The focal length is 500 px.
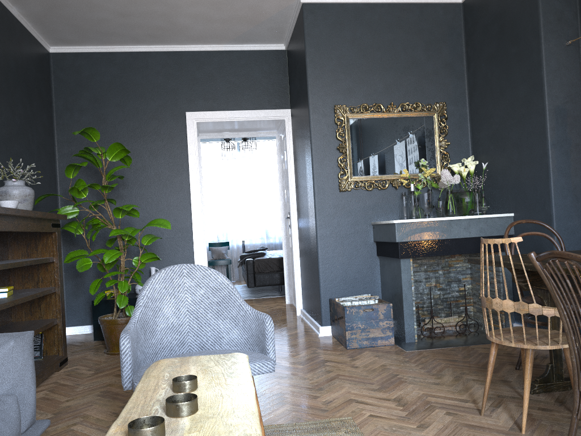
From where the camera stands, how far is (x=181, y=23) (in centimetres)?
486

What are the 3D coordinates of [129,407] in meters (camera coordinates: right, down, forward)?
(-0.38, 0.43, 1.19)

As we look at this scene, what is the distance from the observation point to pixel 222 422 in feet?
3.46

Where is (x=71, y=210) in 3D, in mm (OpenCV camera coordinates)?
(-1844, -132, 4231)

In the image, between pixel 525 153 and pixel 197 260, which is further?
pixel 197 260

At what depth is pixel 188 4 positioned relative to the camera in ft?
14.7

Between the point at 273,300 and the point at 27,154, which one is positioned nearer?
the point at 27,154

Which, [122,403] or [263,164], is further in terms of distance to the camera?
[263,164]

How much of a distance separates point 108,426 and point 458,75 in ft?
13.2

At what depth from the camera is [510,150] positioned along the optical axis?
403 cm

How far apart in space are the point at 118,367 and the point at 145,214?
2002mm

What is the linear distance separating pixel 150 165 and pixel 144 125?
0.43 metres

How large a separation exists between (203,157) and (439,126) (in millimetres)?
6181

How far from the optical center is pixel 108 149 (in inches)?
165

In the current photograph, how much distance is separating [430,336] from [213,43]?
3723 millimetres

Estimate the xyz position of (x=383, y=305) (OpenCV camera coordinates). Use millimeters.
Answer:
(720, 613, 3903)

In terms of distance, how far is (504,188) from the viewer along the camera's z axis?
414 cm

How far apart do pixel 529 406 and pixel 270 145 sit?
816cm

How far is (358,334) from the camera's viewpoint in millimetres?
3873

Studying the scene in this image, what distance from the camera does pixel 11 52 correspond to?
4266 millimetres

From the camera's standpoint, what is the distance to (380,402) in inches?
105

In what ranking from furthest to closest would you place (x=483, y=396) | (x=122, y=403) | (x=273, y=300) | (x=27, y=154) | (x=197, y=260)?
(x=273, y=300)
(x=197, y=260)
(x=27, y=154)
(x=122, y=403)
(x=483, y=396)

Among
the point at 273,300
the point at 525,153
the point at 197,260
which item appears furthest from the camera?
the point at 273,300
